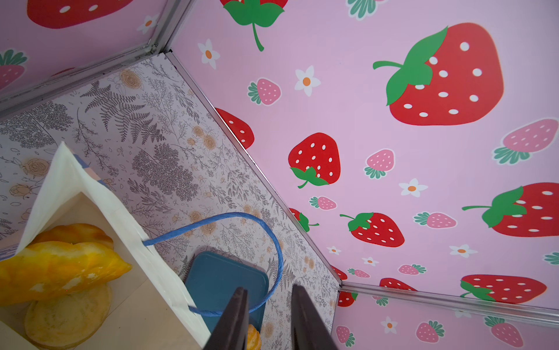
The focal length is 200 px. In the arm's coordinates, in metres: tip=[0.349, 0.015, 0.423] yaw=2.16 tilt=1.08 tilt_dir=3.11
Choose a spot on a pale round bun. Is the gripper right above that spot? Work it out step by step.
Pale round bun: at (63, 320)
Where the gripper would land: (167, 274)
Offset right in the image: about -0.050 m
Offset up in the image: about -0.060 m
Image right, in the arm's axes = (cos(yaw), sin(yaw)) = (cos(2.16), sin(2.16)) = (-0.556, 0.831)
Image up, in the arm's axes = (-sin(yaw), cos(yaw)) = (-0.831, -0.556)
Move = offset right * image right + offset up * image up = -0.050 * (-0.556, 0.831) + (-0.060) * (-0.831, -0.556) = (0.078, -0.008) m
Target = tip + move = (0.349, 0.015) + (0.078, -0.008) = (0.427, 0.007) m
Length of the move = sqrt(0.078^2 + (-0.008)^2) = 0.078 m
Lined up (within 0.02 m)? 0.078 >= 0.02, so no
